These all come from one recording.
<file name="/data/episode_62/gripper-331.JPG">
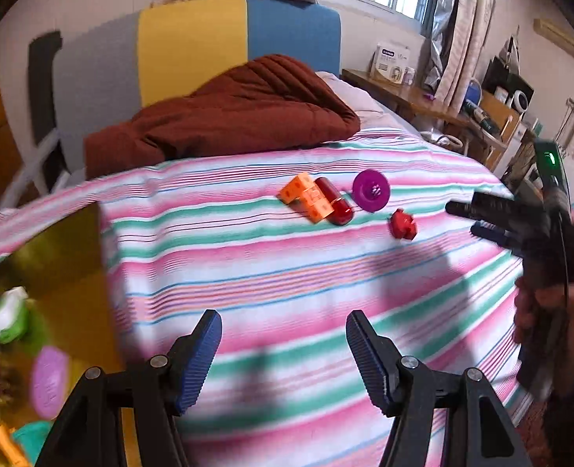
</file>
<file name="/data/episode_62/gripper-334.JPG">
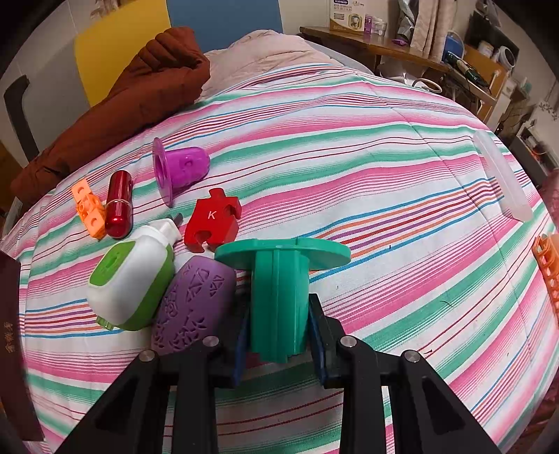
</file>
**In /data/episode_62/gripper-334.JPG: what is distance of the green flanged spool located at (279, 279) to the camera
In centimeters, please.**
Approximately 9.5 cm.

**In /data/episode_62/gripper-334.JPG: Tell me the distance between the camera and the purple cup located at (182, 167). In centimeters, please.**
That's 14.5 cm.

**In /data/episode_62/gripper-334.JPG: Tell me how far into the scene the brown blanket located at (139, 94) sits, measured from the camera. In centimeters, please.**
About 17.5 cm from the camera.

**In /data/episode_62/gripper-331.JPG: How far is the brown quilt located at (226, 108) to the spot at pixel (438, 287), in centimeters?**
approx 42.3 cm

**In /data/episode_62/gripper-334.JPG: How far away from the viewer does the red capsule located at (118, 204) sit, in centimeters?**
Looks like 14.2 cm.

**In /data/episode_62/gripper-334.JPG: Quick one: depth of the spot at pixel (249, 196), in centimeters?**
Roughly 16.0 cm.

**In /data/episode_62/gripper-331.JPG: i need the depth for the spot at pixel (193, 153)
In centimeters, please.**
34.7 cm from the camera.

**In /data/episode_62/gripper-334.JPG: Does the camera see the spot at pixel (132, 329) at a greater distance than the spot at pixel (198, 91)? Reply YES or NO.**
NO.

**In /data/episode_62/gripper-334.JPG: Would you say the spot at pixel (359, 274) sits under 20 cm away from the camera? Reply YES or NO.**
YES.

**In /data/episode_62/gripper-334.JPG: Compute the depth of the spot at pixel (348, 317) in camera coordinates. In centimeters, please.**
The spot at pixel (348, 317) sits about 11.7 cm away.

